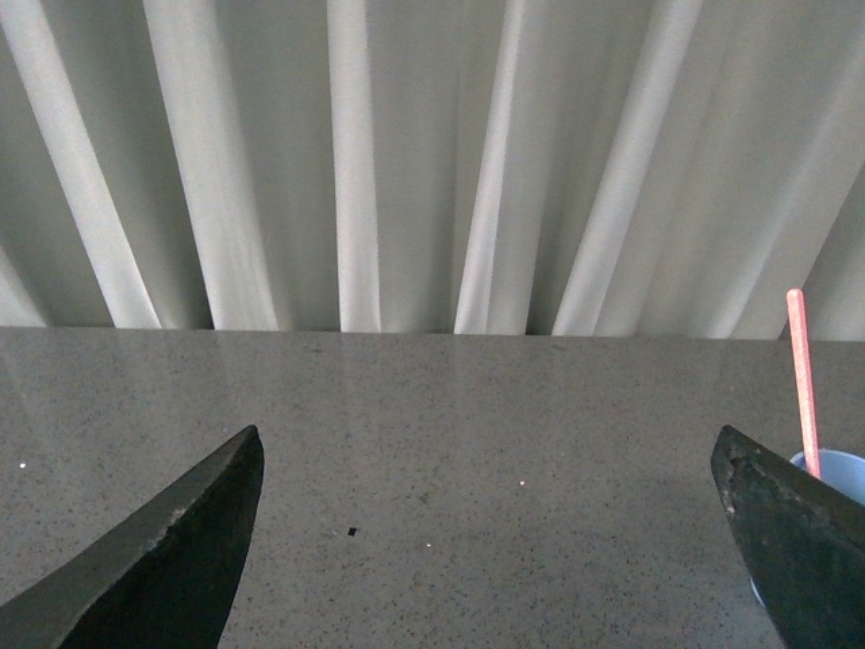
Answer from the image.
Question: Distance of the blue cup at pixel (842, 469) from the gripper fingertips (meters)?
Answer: It measures 0.330m.

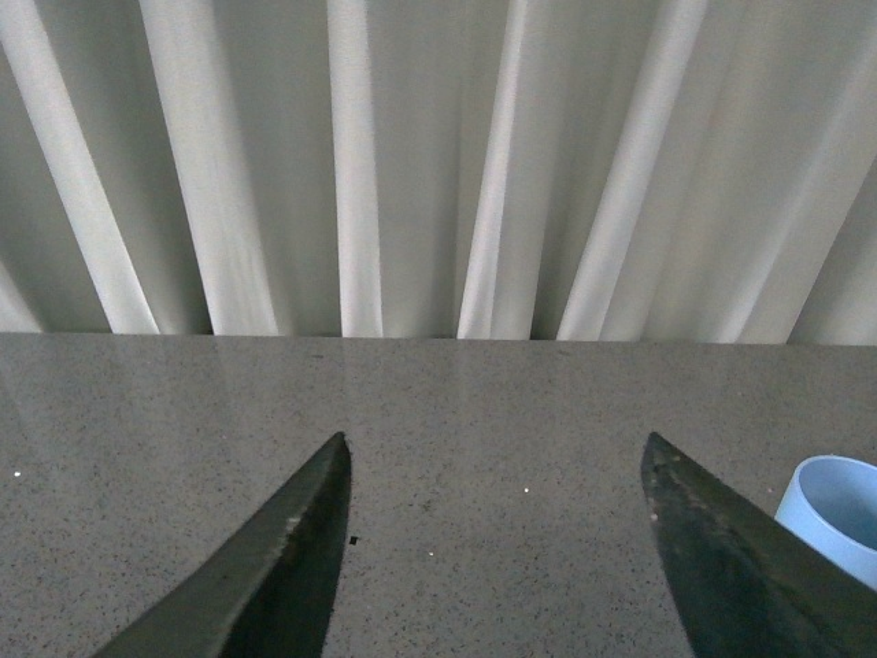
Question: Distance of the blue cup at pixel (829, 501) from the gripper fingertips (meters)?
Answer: It measures 0.362m.

